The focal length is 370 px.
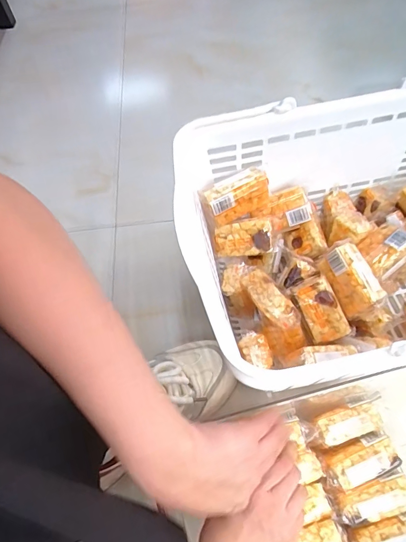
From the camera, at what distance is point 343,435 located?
1.347ft

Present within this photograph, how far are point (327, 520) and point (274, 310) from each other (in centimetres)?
22.0

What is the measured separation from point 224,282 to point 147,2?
3.043 feet

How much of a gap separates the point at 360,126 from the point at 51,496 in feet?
1.594

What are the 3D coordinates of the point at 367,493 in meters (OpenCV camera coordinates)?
(0.173, 0.234, 0.386)

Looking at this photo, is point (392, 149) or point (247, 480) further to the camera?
point (392, 149)

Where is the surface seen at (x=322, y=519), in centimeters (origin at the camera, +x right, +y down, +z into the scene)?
(12.3, 25.6, 37.7)

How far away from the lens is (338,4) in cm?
93.2

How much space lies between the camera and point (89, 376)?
0.228 meters

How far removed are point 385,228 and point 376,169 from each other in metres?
0.108

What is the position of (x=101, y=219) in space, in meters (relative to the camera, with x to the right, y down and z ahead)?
(-0.180, -0.092, 0.649)

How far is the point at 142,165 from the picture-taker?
2.450 ft

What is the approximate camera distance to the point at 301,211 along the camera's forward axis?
48.6 cm

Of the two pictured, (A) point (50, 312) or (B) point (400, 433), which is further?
(B) point (400, 433)

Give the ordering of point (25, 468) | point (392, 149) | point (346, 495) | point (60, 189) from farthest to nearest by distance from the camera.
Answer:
1. point (60, 189)
2. point (392, 149)
3. point (346, 495)
4. point (25, 468)

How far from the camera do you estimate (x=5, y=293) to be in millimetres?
207

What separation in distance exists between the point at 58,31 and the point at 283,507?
1102mm

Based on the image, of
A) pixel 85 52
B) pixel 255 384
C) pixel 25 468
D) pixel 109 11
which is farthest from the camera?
pixel 109 11

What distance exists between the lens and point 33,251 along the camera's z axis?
0.701 ft

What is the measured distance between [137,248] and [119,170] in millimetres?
194

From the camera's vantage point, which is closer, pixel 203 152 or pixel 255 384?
pixel 255 384

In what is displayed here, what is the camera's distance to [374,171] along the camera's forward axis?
0.524m

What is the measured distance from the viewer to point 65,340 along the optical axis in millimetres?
222
